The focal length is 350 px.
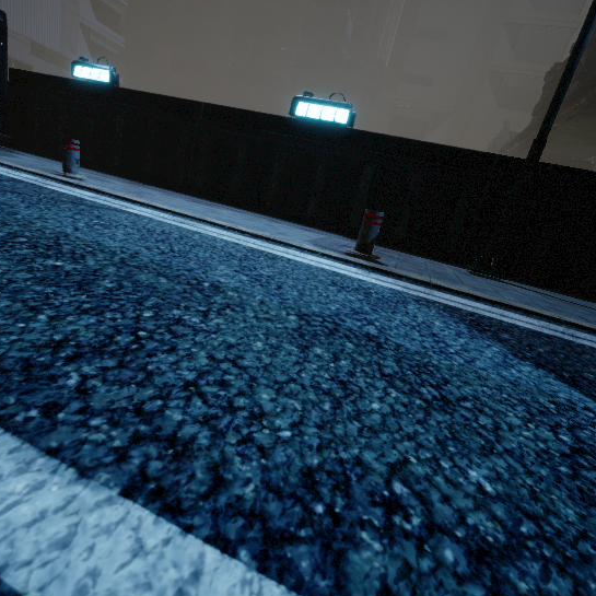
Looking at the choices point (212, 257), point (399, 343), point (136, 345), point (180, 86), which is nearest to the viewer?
point (136, 345)

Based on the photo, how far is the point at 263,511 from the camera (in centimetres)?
66

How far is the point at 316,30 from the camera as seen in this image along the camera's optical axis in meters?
55.0

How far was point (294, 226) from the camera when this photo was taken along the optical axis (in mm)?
6612

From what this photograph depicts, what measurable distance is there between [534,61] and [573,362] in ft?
222

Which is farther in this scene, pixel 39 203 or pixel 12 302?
pixel 39 203

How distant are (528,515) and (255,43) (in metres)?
71.0

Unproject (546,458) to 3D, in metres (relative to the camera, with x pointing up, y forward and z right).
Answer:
(-0.49, 1.10, 0.76)

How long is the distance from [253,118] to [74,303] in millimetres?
7220

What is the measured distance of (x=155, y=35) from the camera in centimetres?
6551

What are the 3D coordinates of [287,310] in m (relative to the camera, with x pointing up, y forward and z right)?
(-0.07, 1.86, -0.06)

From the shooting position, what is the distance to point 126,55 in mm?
64526

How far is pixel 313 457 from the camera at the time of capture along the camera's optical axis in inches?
33.1

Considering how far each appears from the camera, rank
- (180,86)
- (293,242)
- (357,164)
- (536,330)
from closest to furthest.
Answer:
(536,330), (293,242), (357,164), (180,86)

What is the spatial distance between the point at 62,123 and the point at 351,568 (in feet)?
36.9

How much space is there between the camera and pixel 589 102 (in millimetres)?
19011

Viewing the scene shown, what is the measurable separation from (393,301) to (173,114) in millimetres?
7463

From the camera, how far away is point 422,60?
54999 millimetres

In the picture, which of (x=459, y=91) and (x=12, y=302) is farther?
(x=459, y=91)

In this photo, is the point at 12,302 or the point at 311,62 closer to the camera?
the point at 12,302

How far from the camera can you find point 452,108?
181 feet

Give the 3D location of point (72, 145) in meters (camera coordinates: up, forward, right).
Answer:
(2.45, 5.52, -3.65)

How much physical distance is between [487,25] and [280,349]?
69168mm
